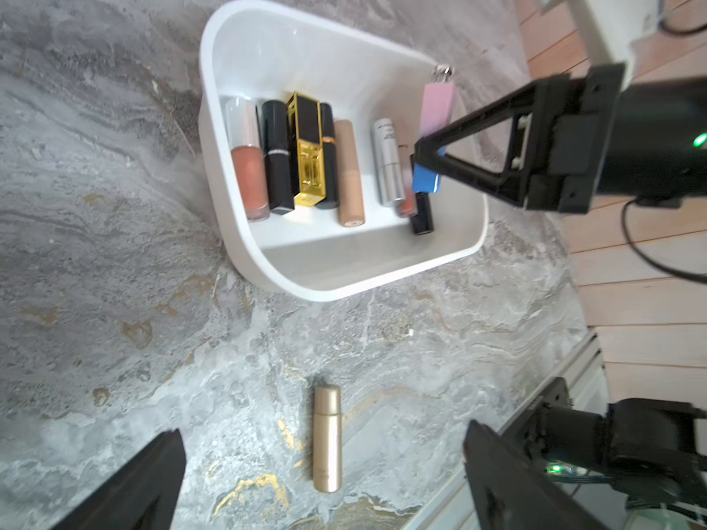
1. What distance is the spot at pixel (65,396) from the camera at?
[A] 267 millimeters
[B] 131 millimeters
[B] 131 millimeters
2. Not the pixel distance, the real one: how far is the spot at pixel (655,456) from the spot at pixel (212,415)?
[A] 416 millimeters
[B] 853 millimeters
[A] 416 millimeters
3. More than 240 millimeters between the camera and the spot at pixel (212,415)?
[A] No
[B] Yes
[A] No
4. In this picture, how far from the camera is the spot at pixel (382,97)?
[A] 435 millimeters
[B] 270 millimeters
[B] 270 millimeters
5. Checking: how far is the spot at pixel (629,447) from my camera right now?
[A] 186 millimeters
[B] 332 millimeters
[B] 332 millimeters
6. Roughly how much farther back than the spot at pixel (6,115) is the spot at pixel (330,439)?
[A] 109 millimeters
[B] 71 millimeters
[C] 46 millimeters
[B] 71 millimeters
7. The spot at pixel (655,456) is how far from the camera?
[A] 199 millimeters
[B] 318 millimeters
[B] 318 millimeters
